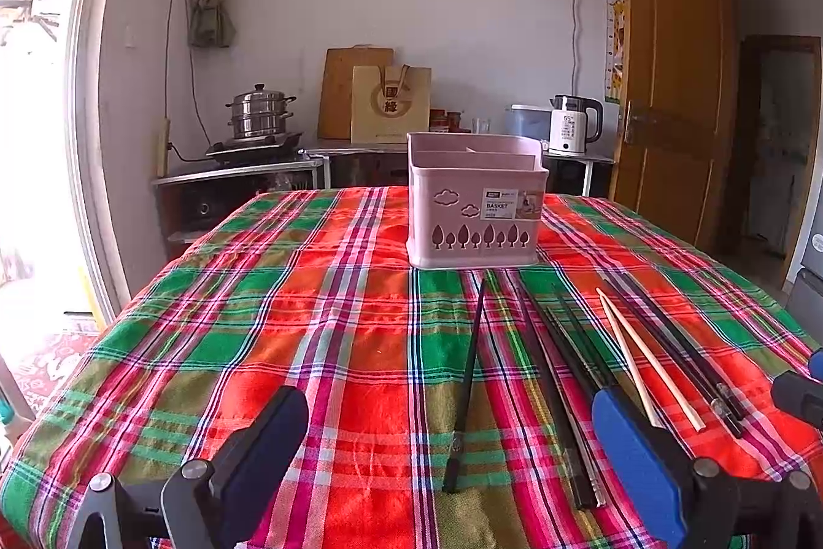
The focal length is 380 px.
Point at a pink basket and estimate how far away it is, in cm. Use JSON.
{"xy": [474, 186], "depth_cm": 37.5}
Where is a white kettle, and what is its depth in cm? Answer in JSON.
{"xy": [570, 120], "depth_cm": 127.5}
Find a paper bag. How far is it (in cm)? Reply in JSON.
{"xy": [389, 98], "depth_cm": 132.8}
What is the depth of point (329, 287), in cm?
35.0
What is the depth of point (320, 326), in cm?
29.2
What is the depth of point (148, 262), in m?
1.119
